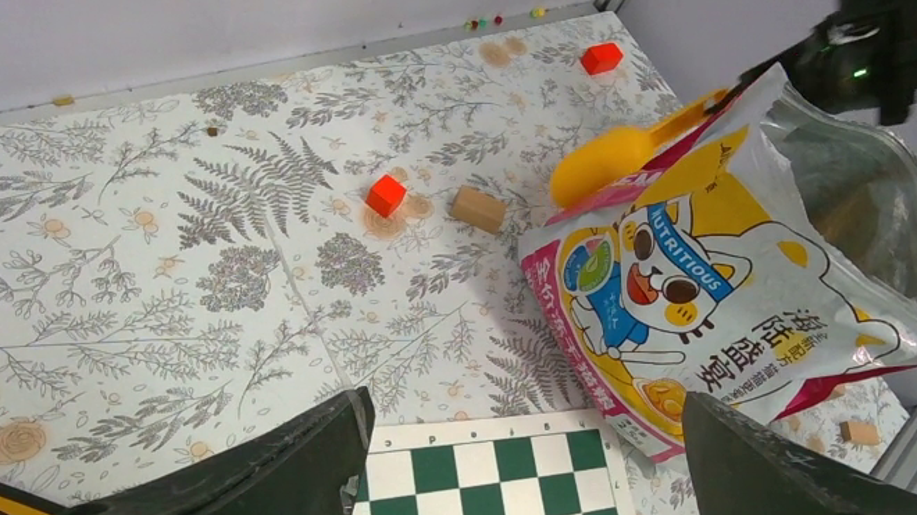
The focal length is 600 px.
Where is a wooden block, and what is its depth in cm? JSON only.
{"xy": [480, 210], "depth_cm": 59.1}
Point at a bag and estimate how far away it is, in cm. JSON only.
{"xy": [737, 281], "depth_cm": 40.8}
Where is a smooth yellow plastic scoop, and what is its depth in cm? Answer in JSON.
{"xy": [623, 149], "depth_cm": 54.0}
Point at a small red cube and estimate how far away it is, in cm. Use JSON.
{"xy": [602, 57], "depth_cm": 77.6}
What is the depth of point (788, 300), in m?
0.402
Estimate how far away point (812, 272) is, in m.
0.367
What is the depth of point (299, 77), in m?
0.588
